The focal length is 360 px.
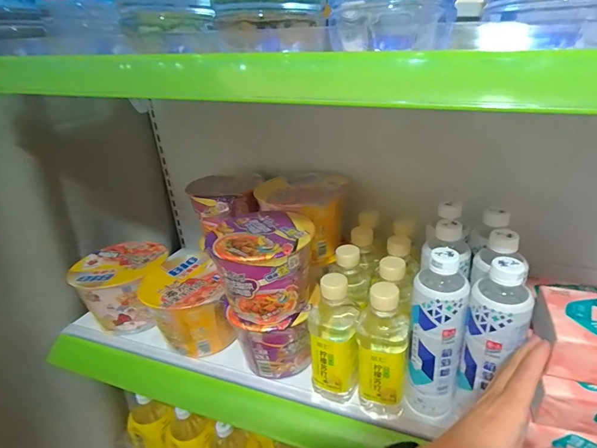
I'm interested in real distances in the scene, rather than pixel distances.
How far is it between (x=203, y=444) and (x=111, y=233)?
0.482 meters

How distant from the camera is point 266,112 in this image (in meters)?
0.799

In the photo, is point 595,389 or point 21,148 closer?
point 595,389

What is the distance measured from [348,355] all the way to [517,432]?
0.685ft

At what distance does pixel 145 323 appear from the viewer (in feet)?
2.045

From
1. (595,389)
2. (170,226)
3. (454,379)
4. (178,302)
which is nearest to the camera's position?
(595,389)

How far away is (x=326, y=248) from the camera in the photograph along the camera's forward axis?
1.862 ft

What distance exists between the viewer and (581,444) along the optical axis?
33.9cm

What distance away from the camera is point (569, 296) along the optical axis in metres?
0.366

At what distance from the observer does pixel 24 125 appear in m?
0.587

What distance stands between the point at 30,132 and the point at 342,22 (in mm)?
554

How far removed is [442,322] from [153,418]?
0.683 metres

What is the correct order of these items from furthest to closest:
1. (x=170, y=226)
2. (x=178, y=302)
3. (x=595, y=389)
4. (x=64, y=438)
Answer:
(x=170, y=226), (x=64, y=438), (x=178, y=302), (x=595, y=389)

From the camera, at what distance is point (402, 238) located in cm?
48.9

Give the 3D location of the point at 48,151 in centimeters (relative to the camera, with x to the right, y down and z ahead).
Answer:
(-41.8, -12.3, 64.7)

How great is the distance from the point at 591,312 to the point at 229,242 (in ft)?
1.321

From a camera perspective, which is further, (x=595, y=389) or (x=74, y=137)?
(x=74, y=137)

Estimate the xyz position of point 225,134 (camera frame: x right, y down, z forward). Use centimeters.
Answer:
(-15.9, -19.9, 81.4)

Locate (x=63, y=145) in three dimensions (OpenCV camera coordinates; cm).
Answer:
(-40.5, -13.7, 66.6)

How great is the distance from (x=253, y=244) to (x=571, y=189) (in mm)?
554

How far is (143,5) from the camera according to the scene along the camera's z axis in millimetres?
349

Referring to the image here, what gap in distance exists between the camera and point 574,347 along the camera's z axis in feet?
1.026

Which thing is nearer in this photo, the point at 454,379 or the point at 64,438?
the point at 454,379
